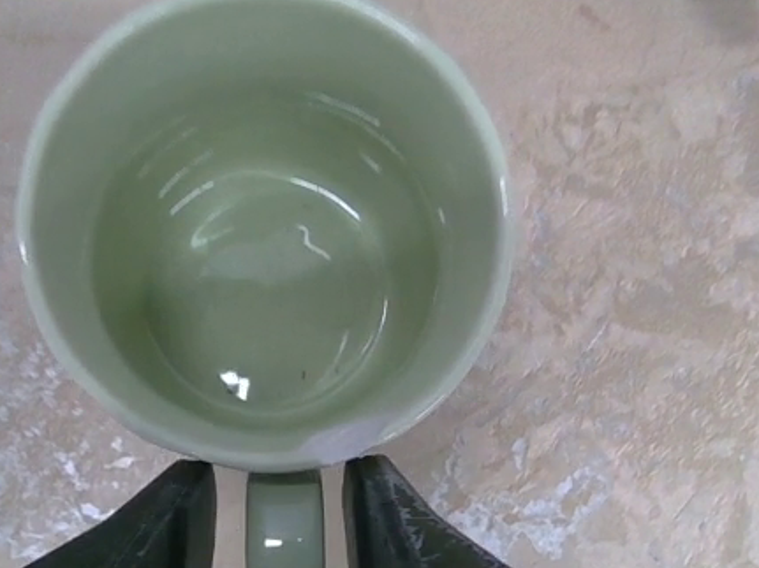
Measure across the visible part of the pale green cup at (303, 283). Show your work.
Actual span ≈ 8.0 cm
Edges: (110, 411), (501, 153)
Span in the image = sqrt((501 - 110)^2 + (411 - 153)^2) = 468 px
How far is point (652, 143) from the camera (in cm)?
23.5
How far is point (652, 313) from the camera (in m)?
0.231
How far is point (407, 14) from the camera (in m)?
0.235
